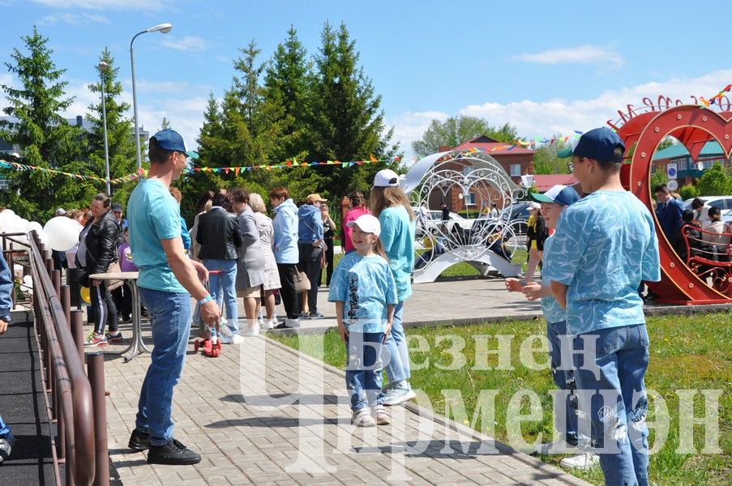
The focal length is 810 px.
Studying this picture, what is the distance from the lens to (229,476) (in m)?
4.90

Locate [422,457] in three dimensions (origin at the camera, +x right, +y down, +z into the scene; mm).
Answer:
(367, 1388, 5223)

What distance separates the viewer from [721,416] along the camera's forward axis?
20.2 feet

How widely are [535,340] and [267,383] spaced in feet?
11.7

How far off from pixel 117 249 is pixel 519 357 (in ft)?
19.0

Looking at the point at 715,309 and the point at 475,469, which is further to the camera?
the point at 715,309

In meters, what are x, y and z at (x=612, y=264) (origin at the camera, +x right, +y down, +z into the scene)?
(1.13, 0.10, 3.69)

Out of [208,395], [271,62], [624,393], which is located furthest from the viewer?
[271,62]

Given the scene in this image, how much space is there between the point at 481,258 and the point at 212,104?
1264 inches

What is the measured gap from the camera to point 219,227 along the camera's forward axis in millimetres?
9516

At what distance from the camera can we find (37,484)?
4.80m

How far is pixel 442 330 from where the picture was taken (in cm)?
1062

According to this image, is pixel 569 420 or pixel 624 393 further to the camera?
pixel 569 420

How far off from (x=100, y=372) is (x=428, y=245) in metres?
16.2

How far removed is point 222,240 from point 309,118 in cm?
3787

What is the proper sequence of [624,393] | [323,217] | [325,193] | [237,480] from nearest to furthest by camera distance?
[624,393] → [237,480] → [323,217] → [325,193]

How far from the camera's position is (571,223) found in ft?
12.1

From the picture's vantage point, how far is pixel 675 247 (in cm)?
1344

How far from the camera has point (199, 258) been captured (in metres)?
9.82

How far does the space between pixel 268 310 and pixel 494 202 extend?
9.12 metres

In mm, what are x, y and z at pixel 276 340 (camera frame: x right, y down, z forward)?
(-1122, 1229, 10148)

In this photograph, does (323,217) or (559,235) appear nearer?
(559,235)

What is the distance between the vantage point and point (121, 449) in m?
5.52
